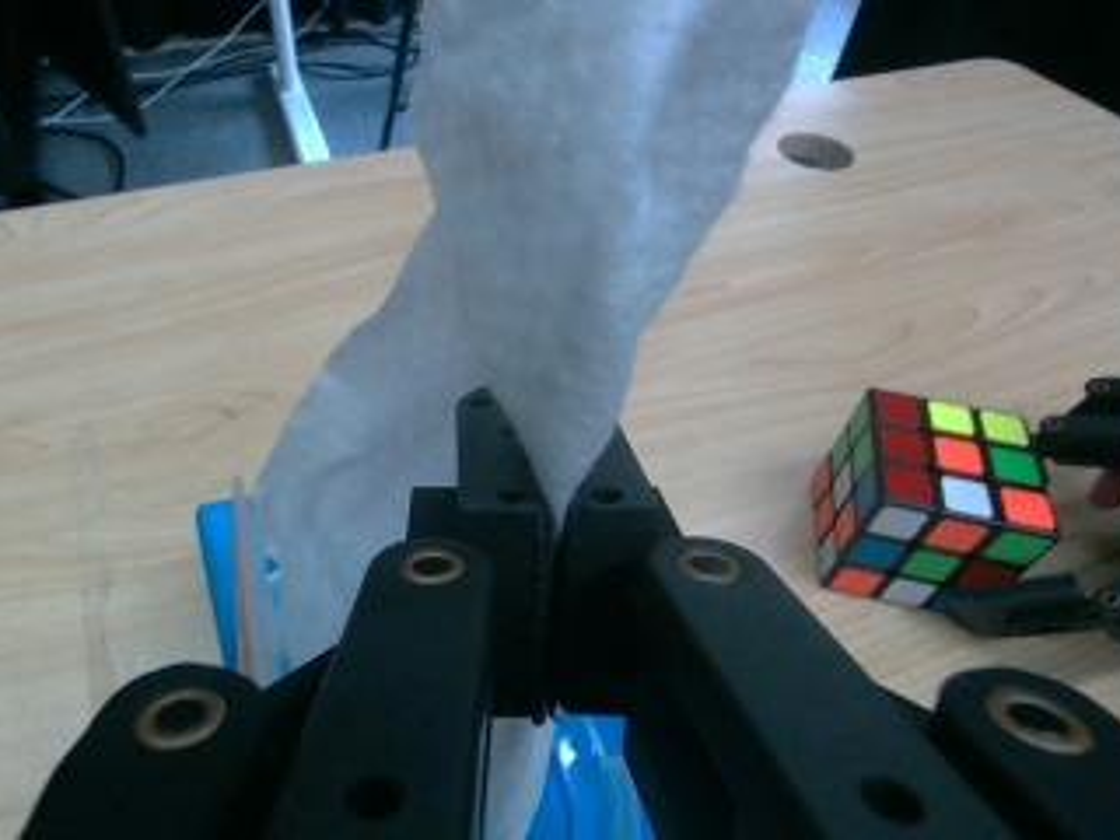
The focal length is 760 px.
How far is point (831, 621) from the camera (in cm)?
28.0
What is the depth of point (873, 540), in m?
0.26
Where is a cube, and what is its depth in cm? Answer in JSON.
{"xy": [939, 502], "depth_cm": 24.7}
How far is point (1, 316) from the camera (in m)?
0.39
